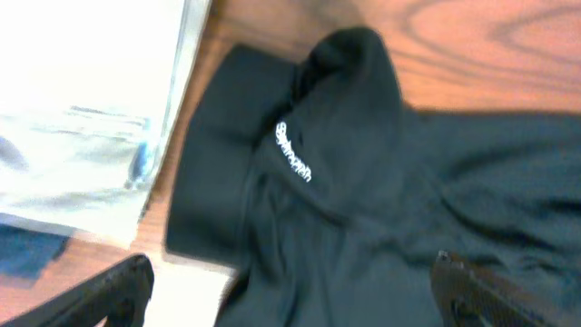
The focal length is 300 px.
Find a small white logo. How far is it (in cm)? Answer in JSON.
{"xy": [291, 153], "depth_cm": 25.8}
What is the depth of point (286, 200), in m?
0.269
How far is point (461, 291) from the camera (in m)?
0.079
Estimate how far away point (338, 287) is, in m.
0.280
